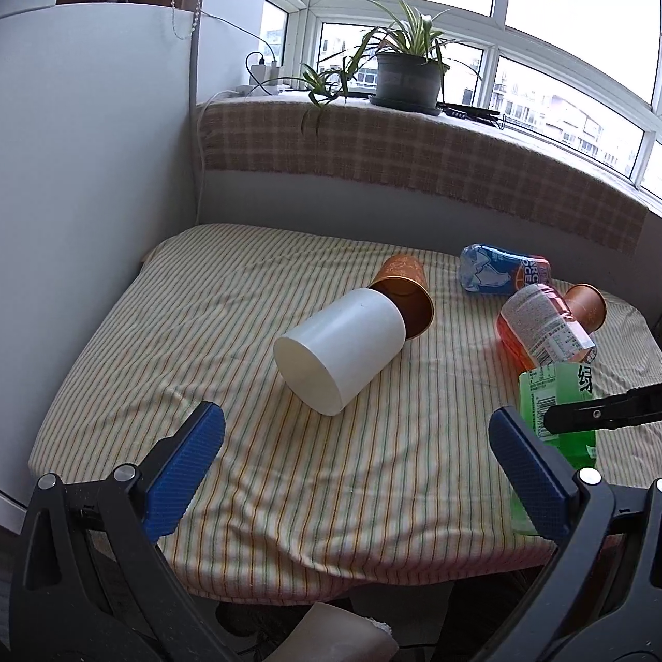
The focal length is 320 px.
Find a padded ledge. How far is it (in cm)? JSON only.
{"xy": [462, 160], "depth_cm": 46.6}
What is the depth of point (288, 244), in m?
0.442
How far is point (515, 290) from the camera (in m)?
0.383
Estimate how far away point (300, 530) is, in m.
0.179
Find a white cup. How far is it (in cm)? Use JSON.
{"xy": [327, 356], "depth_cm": 21.4}
